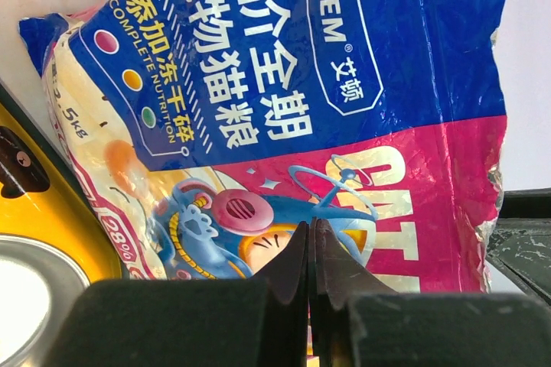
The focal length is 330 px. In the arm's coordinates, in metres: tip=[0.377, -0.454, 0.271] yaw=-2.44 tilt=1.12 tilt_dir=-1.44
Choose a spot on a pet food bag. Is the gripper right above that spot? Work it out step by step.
Pet food bag: pixel (255, 115)
Going straight down, the gripper lands at: (266, 220)
Error right in the picture ≈ -0.022 m
Error up in the picture ≈ 0.049 m
Picture right, in the arm's axes = (cos(yaw), sin(yaw)) = (cos(-2.44), sin(-2.44)) = (-0.764, -0.645)
Picture up, in the arm's axes = (-sin(yaw), cos(yaw)) = (0.645, -0.764)
Move = error right × picture right + error up × picture up = -0.022 × (-0.764, -0.645) + 0.049 × (0.645, -0.764) = (0.048, -0.023) m
Goal = tip + move = (0.377, -0.454) + (0.048, -0.023) = (0.425, -0.477) m
Distance to move = √(0.048² + (-0.023)²) = 0.053 m
Lined up (within 0.02 m)? 0.053 ≥ 0.02, so no
